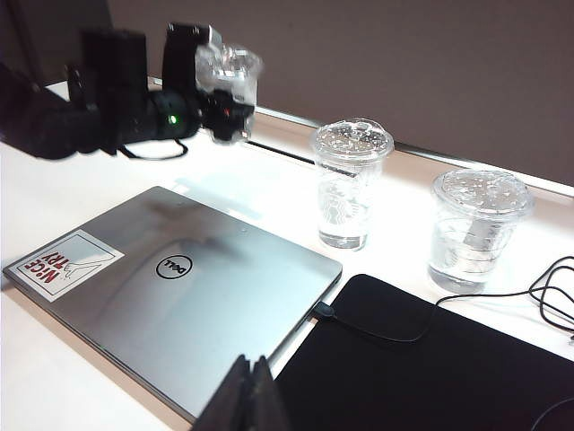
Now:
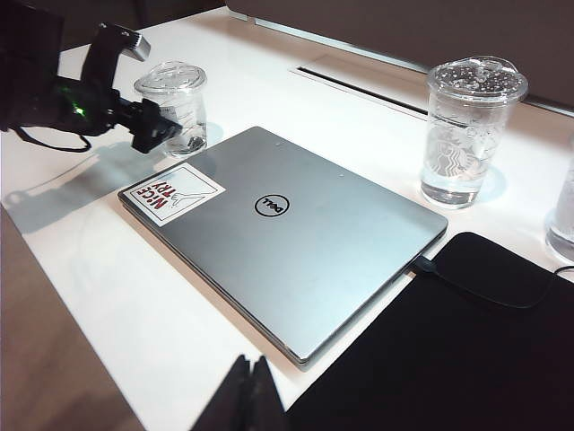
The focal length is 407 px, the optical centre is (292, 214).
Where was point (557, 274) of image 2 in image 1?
[438, 305]
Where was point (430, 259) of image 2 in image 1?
[328, 304]
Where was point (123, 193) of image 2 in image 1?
[8, 269]
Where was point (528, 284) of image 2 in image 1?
[414, 317]
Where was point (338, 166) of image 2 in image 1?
[240, 221]
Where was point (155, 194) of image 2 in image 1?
[45, 266]
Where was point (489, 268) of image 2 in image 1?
[380, 306]
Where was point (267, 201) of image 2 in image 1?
[169, 263]
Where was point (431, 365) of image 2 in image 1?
[334, 410]
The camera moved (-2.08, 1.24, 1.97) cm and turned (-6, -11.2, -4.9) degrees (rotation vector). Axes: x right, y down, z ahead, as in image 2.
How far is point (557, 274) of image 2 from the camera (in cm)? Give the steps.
In image 1: (438, 305)
Lens distortion: small
With the camera's turn undone = (438, 305) rotated by (6, 11.2, 4.9) degrees = (524, 284)
Disparity in x = 524 − 557 = -33 px
Pixels from centre = 524 − 292 = 232 px
Depth = (focal length × move right − pixels from centre × move ahead) ÷ disparity = (407 × (-2.08) − 232 × 1.97) ÷ (-33) = (-846.56 − 457.04) ÷ (-33) = -1303.6 ÷ (-33) = 39.5 cm
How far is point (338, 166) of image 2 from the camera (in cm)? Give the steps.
In image 1: (240, 221)
Lens distortion: small
With the camera's turn undone = (240, 221) rotated by (6, 11.2, 4.9) degrees = (321, 177)
Disparity in x = 321 − 338 = -17 px
Pixels from centre = 321 − 292 = 29 px
Depth = (focal length × move right − pixels from centre × move ahead) ÷ disparity = (407 × (-2.08) − 29 × 1.97) ÷ (-17) = (-846.56 − 57.13) ÷ (-17) = -903.69 ÷ (-17) = 53.2 cm
